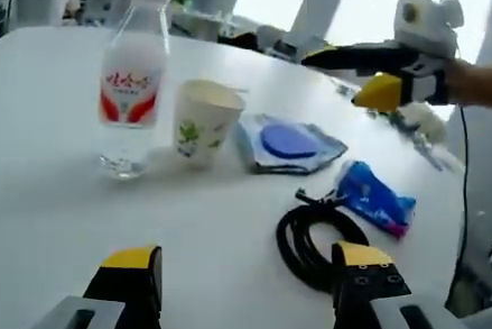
Prompt: Could you tell me whether the paper cup would fit into a gap 0.03m wide?
Response: No

Prompt: The paper cup — how long is it?
Response: Approx. 0.090m

Prompt: Compute the depth of the bottle in camera coordinates.
Response: Approx. 0.154m

Prompt: What's the distance from my viewpoint to the paper cup?
Response: Approx. 0.215m

